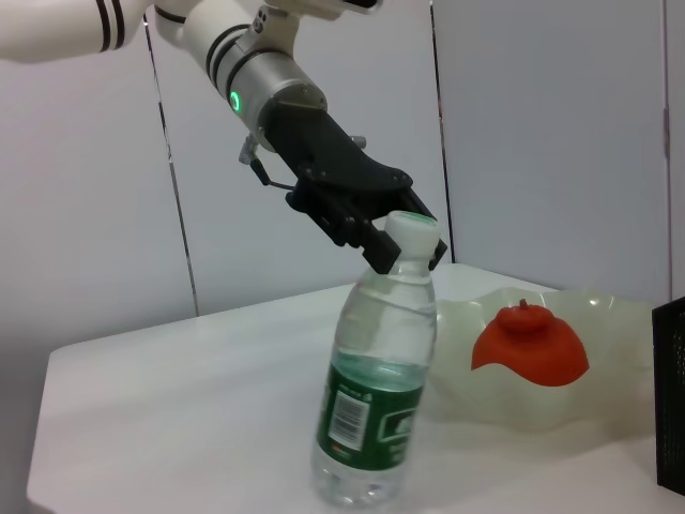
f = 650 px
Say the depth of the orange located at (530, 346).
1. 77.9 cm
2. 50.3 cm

2

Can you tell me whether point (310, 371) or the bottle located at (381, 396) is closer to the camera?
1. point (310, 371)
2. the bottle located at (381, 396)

2

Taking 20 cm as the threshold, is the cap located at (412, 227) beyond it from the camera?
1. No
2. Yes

2

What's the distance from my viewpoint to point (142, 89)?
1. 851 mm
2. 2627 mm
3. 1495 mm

1

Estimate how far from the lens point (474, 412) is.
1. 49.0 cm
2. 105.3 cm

1

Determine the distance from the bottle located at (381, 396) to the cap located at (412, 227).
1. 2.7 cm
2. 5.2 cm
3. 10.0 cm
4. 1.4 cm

3

